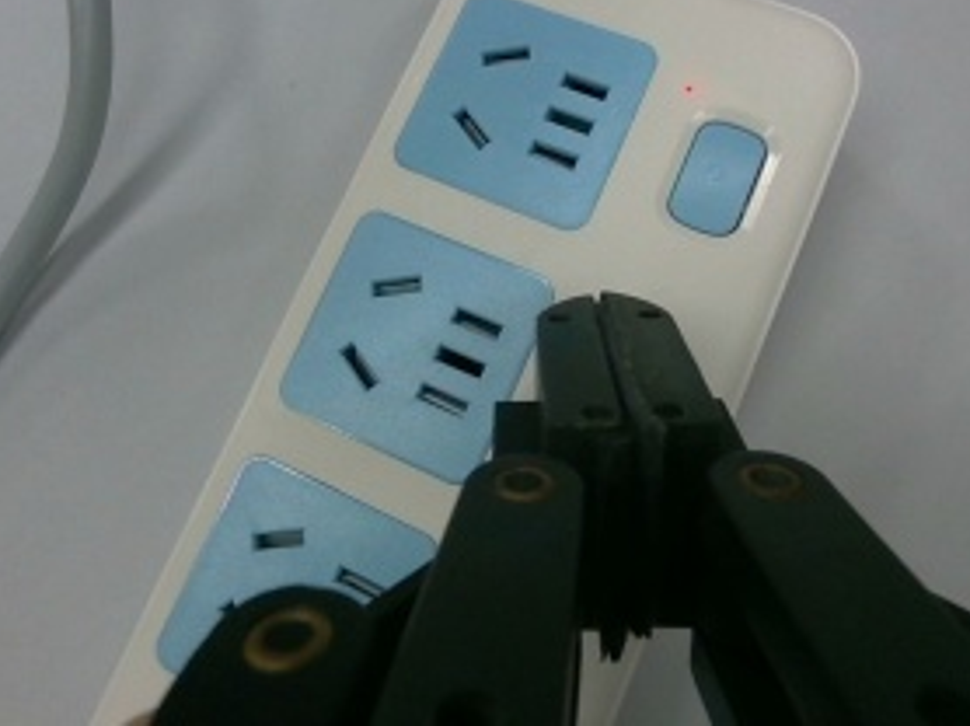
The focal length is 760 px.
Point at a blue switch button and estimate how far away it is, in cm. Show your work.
Position in the image: (713, 179)
Endpoints: (698, 227), (737, 126)
Apparent span = sqrt((737 - 698)^2 + (227 - 126)^2) = 108 px
Actual span ≈ 1.7 cm
Depth = focal length * actual span / apparent span = 760 * 1.7 / 108 = 12.0 cm
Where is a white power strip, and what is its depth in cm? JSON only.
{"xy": [619, 204], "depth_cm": 11.7}
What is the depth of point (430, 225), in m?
0.12
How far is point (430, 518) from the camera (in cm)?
11.1
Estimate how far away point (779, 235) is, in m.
0.11
